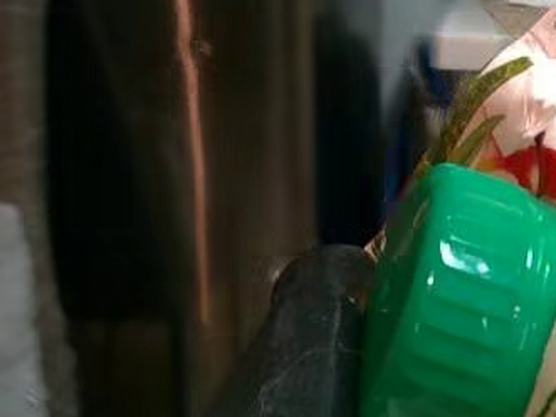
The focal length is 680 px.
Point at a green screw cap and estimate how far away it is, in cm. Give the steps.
Pixel: (464, 315)
Opposite edges: (372, 287), (545, 345)
Apparent size = sqrt((545 - 372)^2 + (345 - 287)^2) = 182 px
Real size ≈ 1.8 cm
Distance = focal length * real size / apparent size = 680 * 1.8 / 182 = 6.7 cm
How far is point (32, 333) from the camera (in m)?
0.66
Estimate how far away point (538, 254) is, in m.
0.07
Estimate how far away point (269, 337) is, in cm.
7.0
